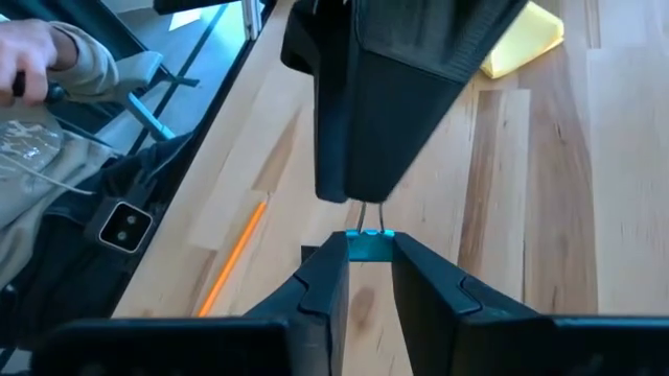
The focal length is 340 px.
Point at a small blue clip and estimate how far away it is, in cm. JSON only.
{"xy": [370, 241], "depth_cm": 10.8}
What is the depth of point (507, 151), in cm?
28.6
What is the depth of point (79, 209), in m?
0.608
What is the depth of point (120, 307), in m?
0.337
